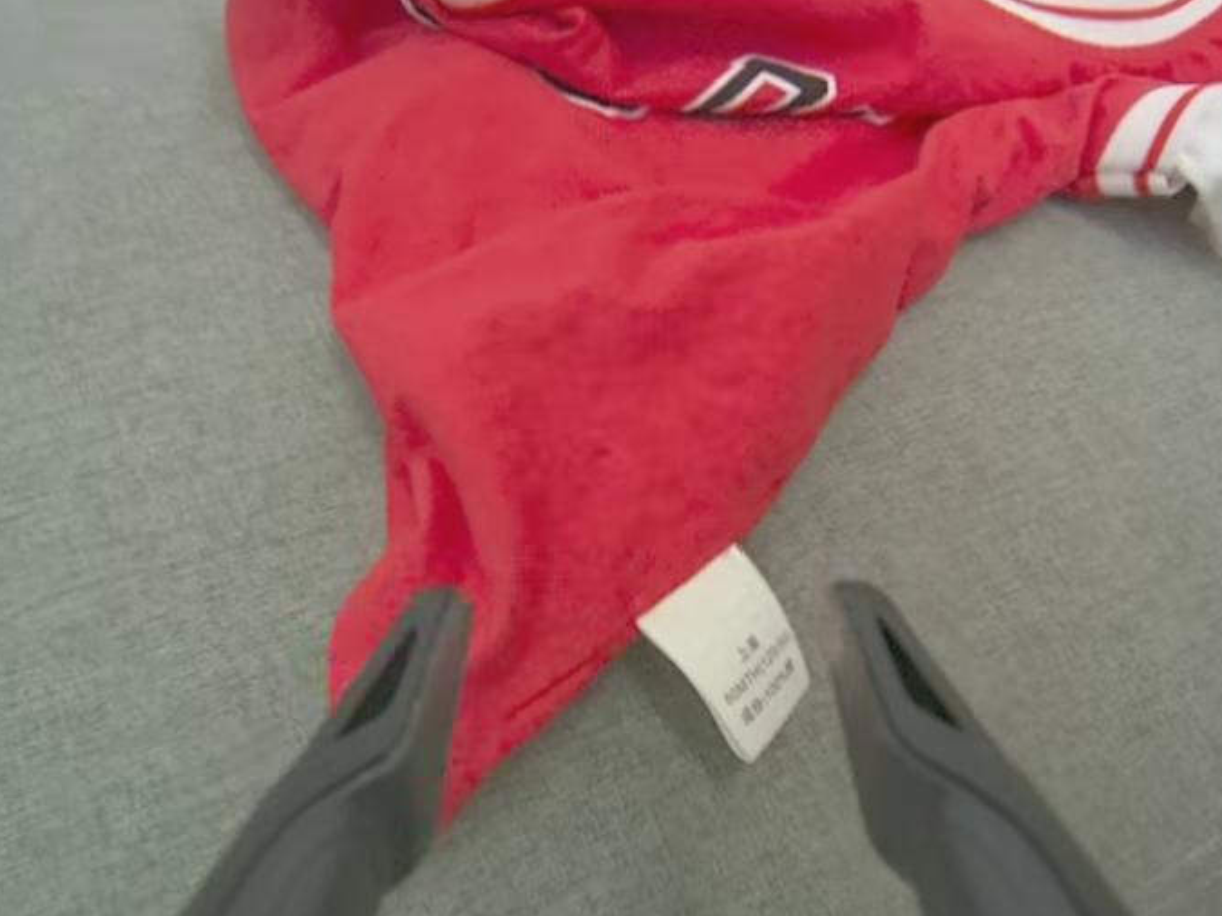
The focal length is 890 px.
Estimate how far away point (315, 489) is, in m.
0.17
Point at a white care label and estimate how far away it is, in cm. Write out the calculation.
Pixel: (728, 650)
Edge pixels: (685, 582), (789, 717)
Apparent size = sqrt((789 - 685)^2 + (717 - 582)^2) = 170 px
Real size: about 3.1 cm
Distance from the camera = focal length * real size / apparent size = 890 * 3.1 / 170 = 16.2 cm
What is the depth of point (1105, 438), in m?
0.21
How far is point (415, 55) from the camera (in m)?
0.22
